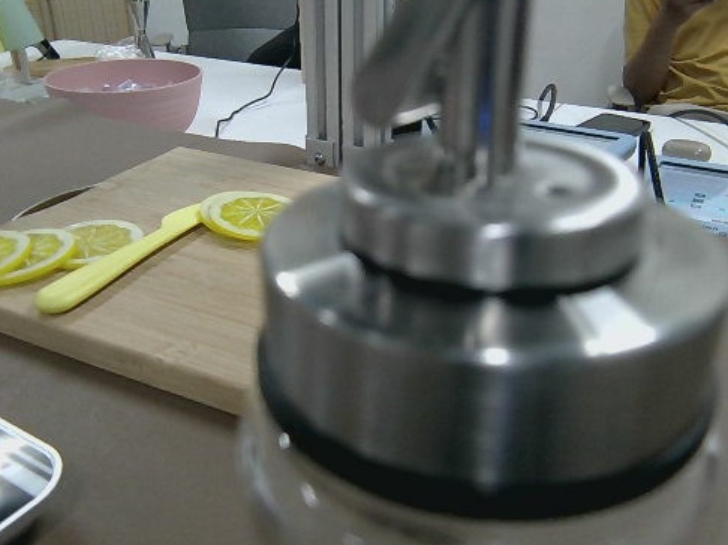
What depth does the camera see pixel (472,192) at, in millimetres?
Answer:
231 mm
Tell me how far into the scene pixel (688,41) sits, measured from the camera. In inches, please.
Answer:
63.5 in
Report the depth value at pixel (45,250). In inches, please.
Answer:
15.0 in
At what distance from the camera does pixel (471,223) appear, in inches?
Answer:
8.7 in
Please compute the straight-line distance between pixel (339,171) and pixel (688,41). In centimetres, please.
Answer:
140.9 cm
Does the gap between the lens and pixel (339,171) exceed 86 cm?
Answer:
no
